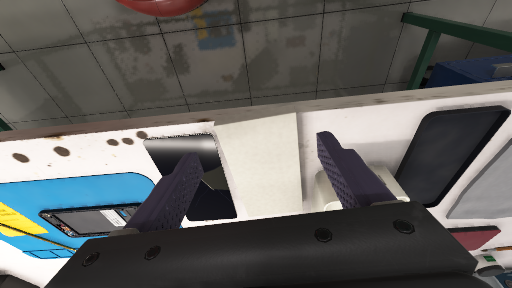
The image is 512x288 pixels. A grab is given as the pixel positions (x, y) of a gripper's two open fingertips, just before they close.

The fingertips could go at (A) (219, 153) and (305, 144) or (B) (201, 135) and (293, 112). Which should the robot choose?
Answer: A

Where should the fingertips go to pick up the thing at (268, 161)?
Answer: [[231, 182], [305, 157]]

